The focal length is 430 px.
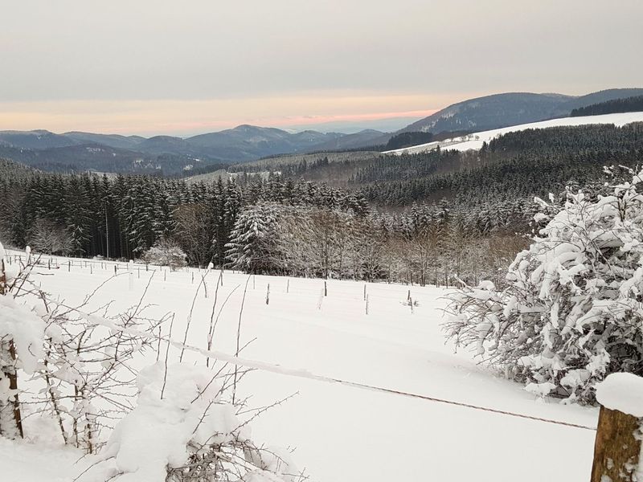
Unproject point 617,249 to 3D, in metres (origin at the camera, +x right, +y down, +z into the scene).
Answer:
(3.91, 0.11, 5.67)

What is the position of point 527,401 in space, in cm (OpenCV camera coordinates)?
(245, 190, 509)

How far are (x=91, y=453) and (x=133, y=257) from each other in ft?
187

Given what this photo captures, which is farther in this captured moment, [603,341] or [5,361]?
[603,341]

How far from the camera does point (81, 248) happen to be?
177 ft

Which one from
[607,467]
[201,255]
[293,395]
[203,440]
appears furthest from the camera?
[201,255]

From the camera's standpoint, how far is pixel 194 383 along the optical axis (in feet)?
6.73

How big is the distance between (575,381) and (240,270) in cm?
3726

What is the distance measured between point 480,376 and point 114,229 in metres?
59.2

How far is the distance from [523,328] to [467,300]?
2.88 feet

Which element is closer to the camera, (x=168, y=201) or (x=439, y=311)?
(x=439, y=311)

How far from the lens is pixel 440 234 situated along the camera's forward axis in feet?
147

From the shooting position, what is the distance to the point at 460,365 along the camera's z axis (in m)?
6.99

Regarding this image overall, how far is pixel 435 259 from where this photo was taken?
4388 centimetres

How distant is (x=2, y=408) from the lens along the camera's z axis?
8.79 feet

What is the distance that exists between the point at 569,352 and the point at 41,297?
5696 mm

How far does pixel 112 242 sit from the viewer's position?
189 ft

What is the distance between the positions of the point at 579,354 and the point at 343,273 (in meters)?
37.8

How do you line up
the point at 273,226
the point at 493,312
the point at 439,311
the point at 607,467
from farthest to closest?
the point at 273,226, the point at 439,311, the point at 493,312, the point at 607,467

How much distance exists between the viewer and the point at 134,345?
2.79m

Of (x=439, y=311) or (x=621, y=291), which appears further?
(x=439, y=311)

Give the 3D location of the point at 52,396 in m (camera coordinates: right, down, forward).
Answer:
(-1.74, 1.01, 2.78)

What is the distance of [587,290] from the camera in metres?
5.45
